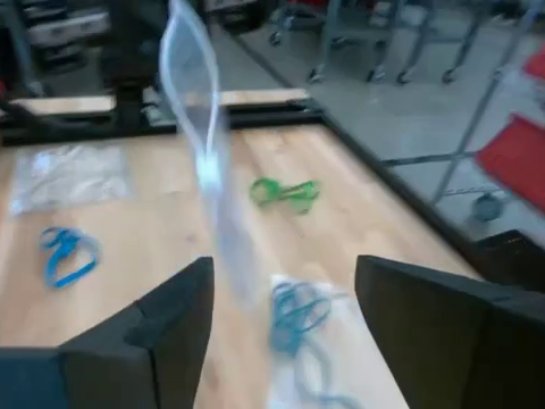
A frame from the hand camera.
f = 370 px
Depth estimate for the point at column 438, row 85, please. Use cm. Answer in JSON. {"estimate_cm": 342.5}
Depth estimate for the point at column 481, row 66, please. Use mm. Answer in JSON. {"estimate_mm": 3996}
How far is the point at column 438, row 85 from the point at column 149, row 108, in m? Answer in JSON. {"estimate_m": 3.400}
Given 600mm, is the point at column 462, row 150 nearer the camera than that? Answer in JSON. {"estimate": false}
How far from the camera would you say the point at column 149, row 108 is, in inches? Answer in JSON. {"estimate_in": 25.2}
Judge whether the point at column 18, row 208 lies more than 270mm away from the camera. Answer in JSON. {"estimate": true}
